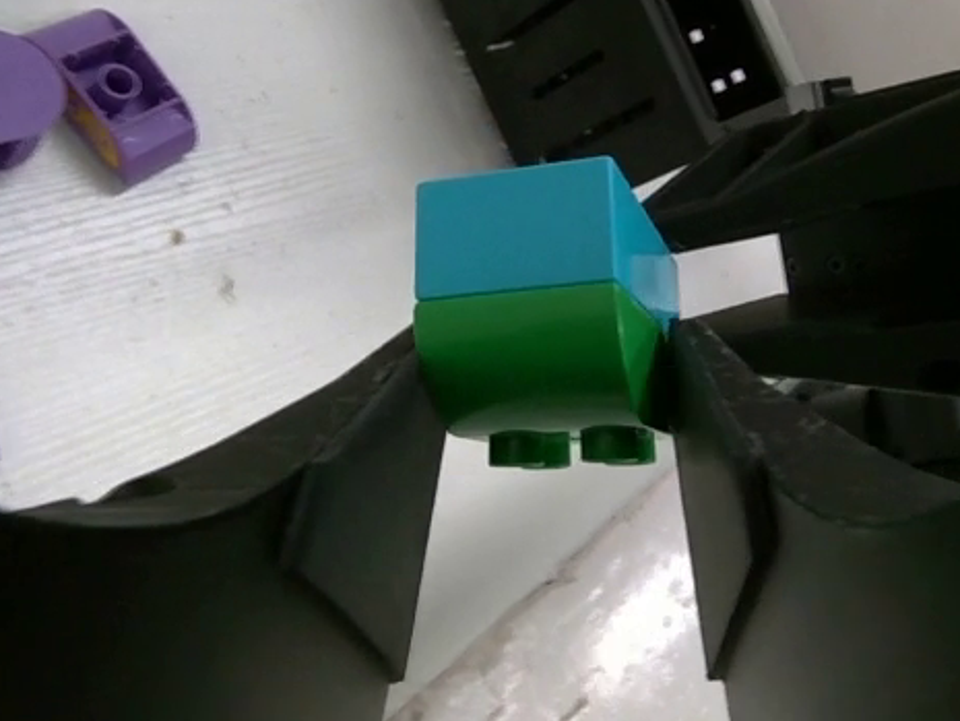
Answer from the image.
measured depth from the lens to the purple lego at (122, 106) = 29 cm
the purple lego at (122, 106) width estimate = 4 cm
